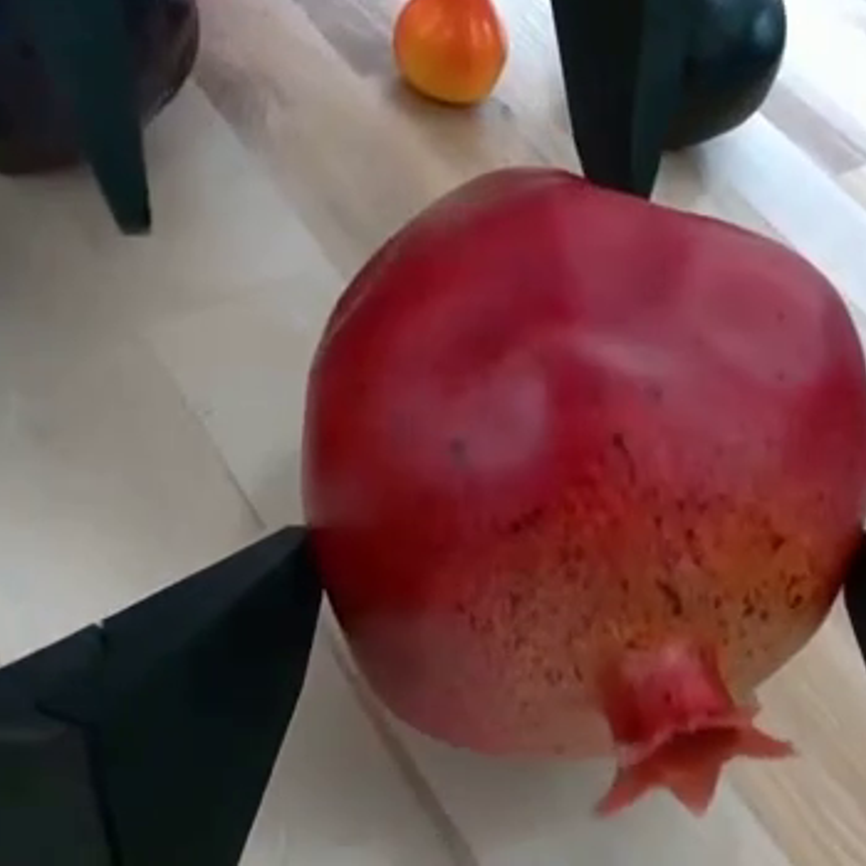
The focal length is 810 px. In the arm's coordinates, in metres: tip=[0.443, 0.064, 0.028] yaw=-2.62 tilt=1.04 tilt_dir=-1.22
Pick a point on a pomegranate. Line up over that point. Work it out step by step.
Pomegranate: at (582, 458)
Where the gripper would land: (589, 563)
Gap right in the picture ≈ -0.013 m
Gap up in the picture ≈ -0.006 m (measured parallel to the ground, though from here the point appears above the landing spot)
Picture right, in the arm's axes = (cos(yaw), sin(yaw)) = (cos(-2.62), sin(-2.62)) = (-0.867, -0.498)
Picture up, in the arm's axes = (-sin(yaw), cos(yaw)) = (0.498, -0.867)
Move = gap right · picture right + gap up · picture up = -0.013 · (-0.867, -0.498) + (-0.006) · (0.498, -0.867) = (0.008, 0.012) m
Target = tip + move = (0.443, 0.064) + (0.008, 0.012) = (0.451, 0.076) m
Distance to move = √(0.008² + 0.012²) = 0.014 m
Lined up before moving (within 0.02 m)? 0.014 < 0.02, so yes
